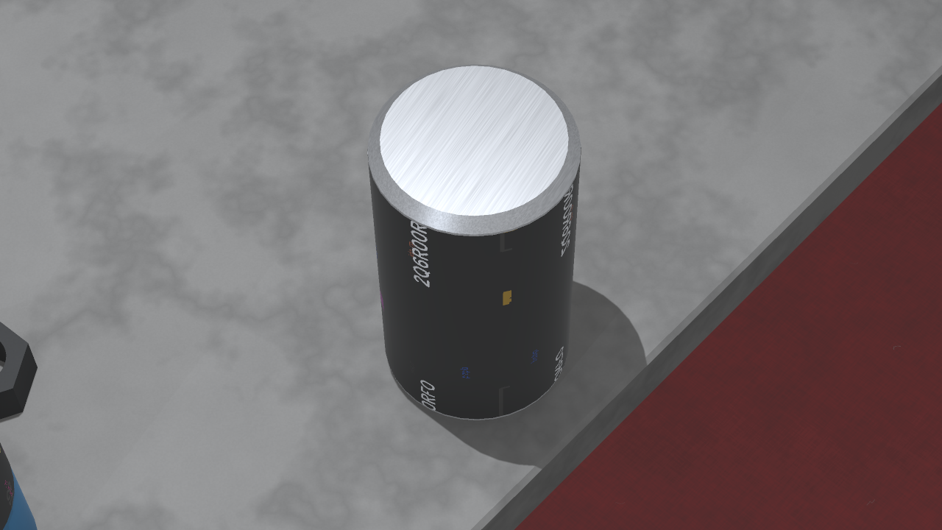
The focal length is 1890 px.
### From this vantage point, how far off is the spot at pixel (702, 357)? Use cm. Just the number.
167.0

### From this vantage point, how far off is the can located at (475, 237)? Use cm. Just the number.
56.8

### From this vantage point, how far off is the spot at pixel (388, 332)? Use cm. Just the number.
65.1

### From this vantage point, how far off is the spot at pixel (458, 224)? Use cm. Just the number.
56.7

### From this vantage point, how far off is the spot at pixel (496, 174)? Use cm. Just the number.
57.4

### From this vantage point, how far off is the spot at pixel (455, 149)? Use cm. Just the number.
58.0

